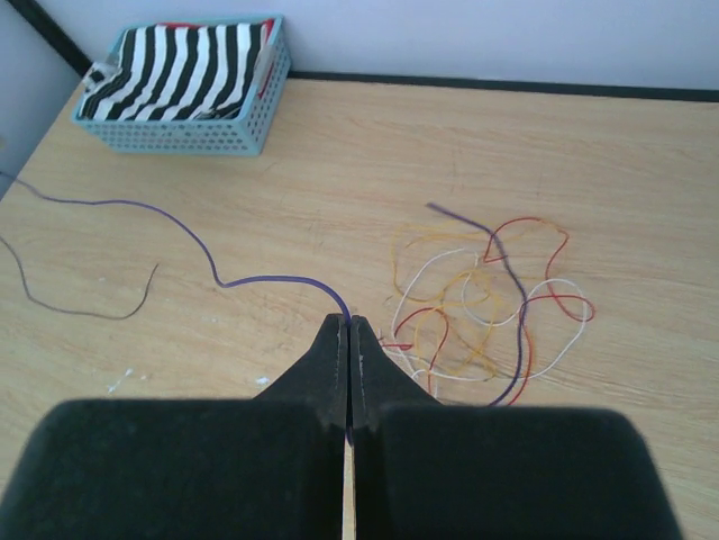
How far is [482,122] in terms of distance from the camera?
0.588 metres

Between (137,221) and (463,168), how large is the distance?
18.68 inches

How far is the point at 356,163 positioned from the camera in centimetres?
60.7

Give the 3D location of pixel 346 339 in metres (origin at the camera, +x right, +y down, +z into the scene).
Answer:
(-0.004, 0.018, 0.117)

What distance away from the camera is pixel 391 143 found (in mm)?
609

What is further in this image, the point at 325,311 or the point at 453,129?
the point at 453,129

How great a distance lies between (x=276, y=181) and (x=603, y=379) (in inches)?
18.48

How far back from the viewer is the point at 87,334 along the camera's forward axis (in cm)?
58.8

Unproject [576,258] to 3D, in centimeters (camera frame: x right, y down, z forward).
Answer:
(23.8, -1.3, 48.5)

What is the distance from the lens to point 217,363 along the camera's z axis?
0.529m

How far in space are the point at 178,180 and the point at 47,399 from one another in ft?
1.131

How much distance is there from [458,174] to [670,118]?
0.260 m

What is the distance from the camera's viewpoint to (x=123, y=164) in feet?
2.322

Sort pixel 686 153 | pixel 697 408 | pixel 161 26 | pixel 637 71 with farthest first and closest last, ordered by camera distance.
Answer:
pixel 161 26, pixel 637 71, pixel 686 153, pixel 697 408

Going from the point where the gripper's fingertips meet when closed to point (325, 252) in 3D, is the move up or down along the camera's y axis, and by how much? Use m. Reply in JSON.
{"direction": "up", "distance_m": 0.040}

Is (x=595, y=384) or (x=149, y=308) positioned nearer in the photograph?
(x=595, y=384)

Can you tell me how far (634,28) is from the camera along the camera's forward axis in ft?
1.686

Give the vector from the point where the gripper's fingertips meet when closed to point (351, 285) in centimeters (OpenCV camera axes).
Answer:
(-0.7, 0.1, 38.6)

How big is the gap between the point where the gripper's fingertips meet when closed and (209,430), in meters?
0.117

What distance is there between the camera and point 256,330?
0.537 meters

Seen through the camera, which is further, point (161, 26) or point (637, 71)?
point (161, 26)

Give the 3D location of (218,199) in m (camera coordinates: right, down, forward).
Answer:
(-0.206, -0.101, 0.635)

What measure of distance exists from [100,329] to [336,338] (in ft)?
1.924

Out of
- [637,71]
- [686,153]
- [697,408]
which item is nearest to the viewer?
[697,408]

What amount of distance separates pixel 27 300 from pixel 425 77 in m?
0.674

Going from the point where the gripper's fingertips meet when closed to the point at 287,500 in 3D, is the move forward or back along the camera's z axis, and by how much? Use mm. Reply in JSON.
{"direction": "back", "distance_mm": 116}

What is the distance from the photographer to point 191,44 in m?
0.674
